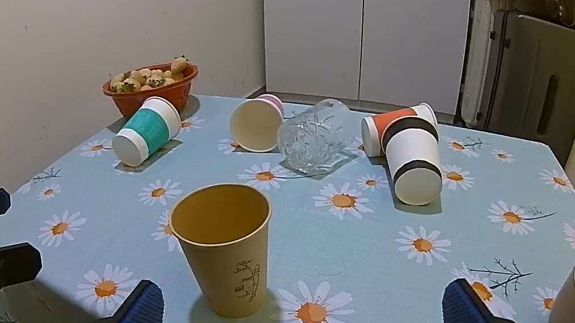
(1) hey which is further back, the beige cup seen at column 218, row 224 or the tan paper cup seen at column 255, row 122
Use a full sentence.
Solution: Of the pair the beige cup seen at column 218, row 224 and the tan paper cup seen at column 255, row 122, the one farther out is the tan paper cup.
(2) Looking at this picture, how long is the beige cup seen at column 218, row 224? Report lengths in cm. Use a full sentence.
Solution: The estimate for the length of the beige cup seen at column 218, row 224 is 9.8 centimeters.
